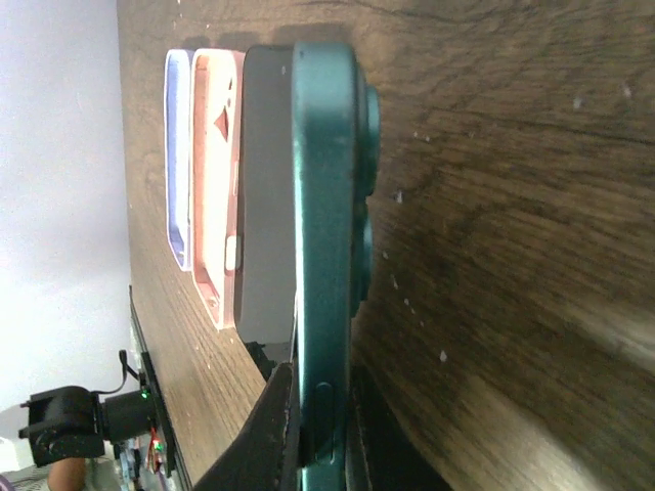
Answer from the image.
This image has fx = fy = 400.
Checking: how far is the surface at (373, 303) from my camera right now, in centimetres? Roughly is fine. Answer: 13
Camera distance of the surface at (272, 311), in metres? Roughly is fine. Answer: 0.18
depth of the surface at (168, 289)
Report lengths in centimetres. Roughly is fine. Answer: 43
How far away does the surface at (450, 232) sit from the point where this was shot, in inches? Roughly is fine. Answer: 4
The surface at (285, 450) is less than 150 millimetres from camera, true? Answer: yes
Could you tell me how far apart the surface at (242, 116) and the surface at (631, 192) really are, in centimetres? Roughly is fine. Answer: 16
